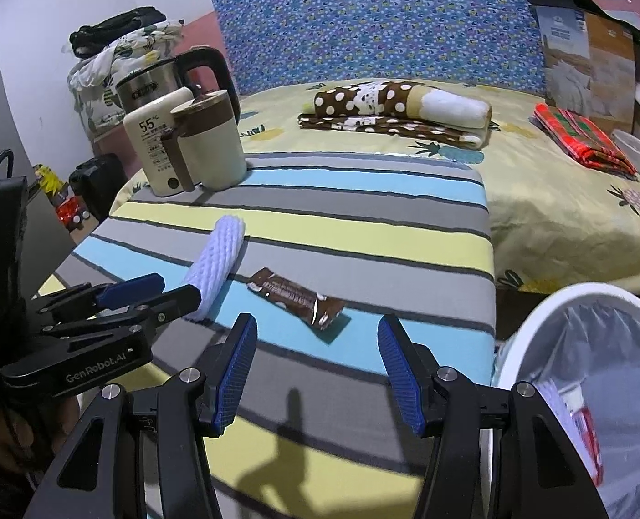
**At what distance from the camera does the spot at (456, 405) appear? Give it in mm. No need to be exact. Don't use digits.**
Sixty-two millimetres.

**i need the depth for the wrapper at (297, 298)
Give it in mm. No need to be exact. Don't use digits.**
Two hundred four millimetres.

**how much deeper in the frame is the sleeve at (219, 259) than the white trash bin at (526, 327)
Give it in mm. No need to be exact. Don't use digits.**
Eighty-two millimetres.

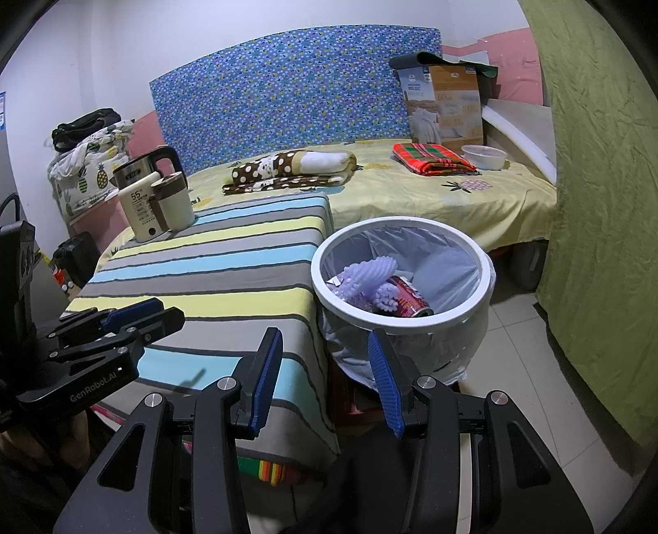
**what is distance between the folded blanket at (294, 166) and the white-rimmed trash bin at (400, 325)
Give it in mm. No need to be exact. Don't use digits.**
Seven hundred seventy-seven millimetres.

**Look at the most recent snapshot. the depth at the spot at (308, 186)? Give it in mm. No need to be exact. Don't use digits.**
Eight hundred fifty-four millimetres.

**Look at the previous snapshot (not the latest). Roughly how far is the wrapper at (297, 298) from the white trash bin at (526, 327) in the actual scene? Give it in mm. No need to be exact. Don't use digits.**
One hundred seventy millimetres.

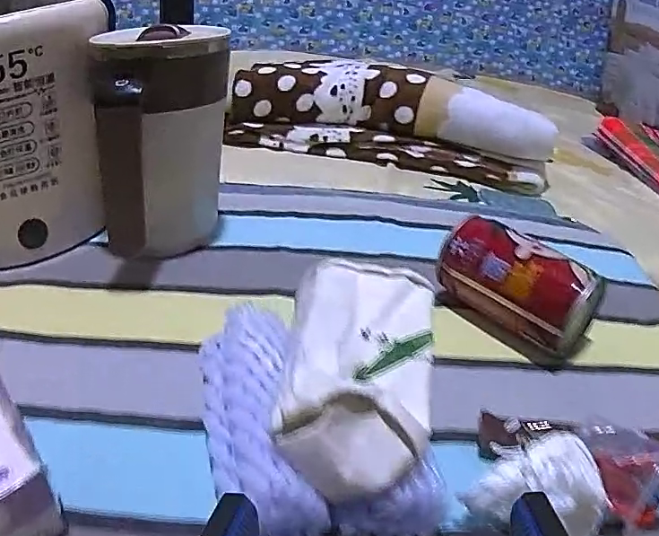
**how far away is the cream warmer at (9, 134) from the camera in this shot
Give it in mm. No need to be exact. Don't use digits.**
Two hundred eighty-one millimetres.

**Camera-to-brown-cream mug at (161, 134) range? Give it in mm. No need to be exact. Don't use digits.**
Two hundred eighty-seven millimetres.

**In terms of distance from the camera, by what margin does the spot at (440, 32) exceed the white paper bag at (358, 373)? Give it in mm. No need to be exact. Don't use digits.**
One thousand one hundred forty-eight millimetres.

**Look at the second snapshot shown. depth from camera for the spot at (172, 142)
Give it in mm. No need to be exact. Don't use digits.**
One thousand three hundred seventy-one millimetres.

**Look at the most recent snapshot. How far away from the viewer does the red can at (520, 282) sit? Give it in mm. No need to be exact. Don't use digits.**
Two hundred sixty-nine millimetres.

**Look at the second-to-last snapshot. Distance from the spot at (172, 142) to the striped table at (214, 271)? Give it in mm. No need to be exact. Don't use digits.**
One thousand six hundred three millimetres.

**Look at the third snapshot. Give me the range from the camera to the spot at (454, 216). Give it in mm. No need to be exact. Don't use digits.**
Four hundred twenty millimetres.

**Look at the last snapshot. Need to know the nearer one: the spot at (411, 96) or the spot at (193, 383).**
The spot at (193, 383).

